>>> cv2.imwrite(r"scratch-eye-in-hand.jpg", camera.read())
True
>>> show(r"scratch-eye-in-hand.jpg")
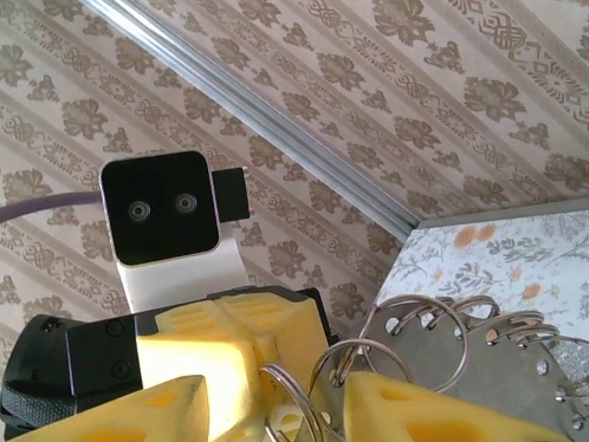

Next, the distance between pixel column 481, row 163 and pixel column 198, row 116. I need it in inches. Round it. 18
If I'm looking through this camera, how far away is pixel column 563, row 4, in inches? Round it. 15
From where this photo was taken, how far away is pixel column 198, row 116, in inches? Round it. 31
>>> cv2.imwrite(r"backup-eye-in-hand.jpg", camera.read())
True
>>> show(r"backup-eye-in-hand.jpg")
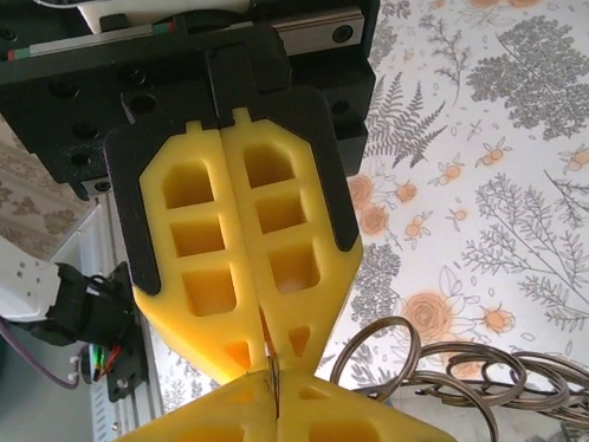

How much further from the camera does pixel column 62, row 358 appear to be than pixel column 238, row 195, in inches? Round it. 24
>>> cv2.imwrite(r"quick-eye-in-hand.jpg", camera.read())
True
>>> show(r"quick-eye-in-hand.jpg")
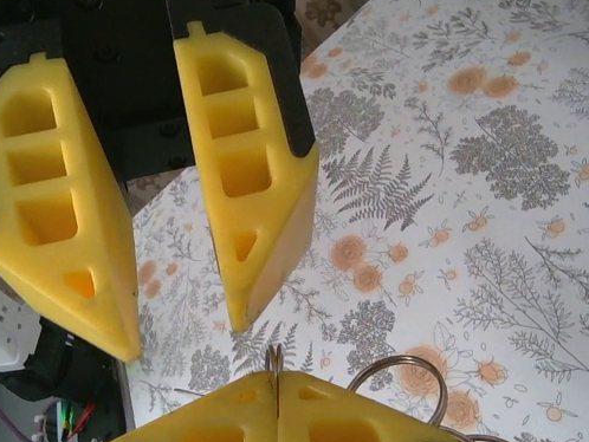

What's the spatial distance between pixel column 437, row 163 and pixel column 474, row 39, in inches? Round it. 7
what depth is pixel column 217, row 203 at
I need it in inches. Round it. 4
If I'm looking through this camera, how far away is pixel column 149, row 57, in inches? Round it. 5
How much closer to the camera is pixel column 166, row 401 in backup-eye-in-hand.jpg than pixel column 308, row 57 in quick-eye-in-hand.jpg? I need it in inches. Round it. 8
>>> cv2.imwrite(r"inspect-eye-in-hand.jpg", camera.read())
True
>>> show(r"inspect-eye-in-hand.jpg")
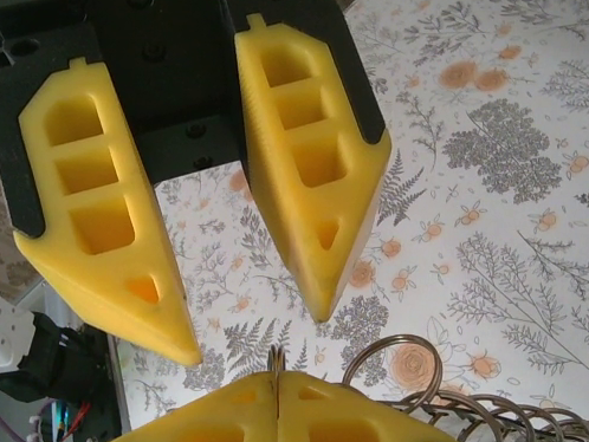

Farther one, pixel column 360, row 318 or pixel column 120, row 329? pixel column 360, row 318
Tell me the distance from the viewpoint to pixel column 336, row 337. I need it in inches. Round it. 18
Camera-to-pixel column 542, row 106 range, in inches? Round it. 18
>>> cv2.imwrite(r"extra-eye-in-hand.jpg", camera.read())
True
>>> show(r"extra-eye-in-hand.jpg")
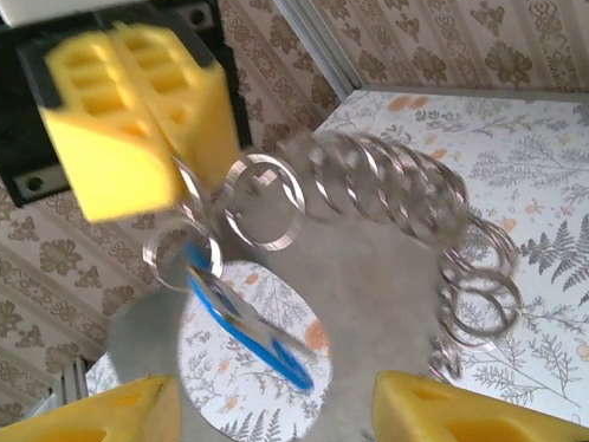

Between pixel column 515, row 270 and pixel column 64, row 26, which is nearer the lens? pixel column 64, row 26
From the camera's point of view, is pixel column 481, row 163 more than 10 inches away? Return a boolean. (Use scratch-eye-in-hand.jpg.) true
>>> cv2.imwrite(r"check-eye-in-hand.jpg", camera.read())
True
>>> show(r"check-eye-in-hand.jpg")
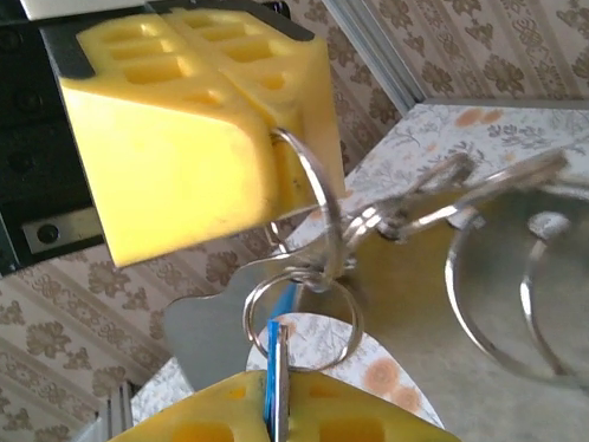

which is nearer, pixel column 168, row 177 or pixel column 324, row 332 pixel column 168, row 177
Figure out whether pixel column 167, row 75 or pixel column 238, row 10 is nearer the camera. pixel column 167, row 75
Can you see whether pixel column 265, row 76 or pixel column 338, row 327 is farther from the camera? pixel column 338, row 327
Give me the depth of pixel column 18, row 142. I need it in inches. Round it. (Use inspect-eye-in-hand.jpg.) 4
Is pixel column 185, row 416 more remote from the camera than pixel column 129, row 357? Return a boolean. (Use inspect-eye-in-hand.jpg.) false
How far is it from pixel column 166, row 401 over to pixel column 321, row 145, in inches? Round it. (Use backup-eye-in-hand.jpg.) 20
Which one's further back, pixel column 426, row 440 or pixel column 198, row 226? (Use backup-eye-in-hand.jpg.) pixel column 198, row 226
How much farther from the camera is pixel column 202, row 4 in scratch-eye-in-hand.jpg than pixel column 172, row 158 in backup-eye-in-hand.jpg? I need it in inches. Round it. 21
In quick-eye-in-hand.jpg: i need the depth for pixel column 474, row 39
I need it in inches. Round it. 22
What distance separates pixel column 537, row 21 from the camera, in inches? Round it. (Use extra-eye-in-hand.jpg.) 21
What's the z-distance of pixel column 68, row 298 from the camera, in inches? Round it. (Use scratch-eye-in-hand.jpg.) 27
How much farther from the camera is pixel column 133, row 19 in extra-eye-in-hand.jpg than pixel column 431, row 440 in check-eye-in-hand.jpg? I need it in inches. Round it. 3
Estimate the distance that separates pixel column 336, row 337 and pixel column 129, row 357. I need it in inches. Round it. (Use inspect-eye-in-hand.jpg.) 12
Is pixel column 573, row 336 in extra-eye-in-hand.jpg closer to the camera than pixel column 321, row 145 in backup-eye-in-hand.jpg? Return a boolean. false
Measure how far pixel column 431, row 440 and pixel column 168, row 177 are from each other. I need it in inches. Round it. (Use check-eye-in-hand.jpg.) 2
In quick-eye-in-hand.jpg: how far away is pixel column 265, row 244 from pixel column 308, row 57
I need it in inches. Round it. 27
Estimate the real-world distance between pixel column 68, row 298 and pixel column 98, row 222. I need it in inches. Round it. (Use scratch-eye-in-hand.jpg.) 5
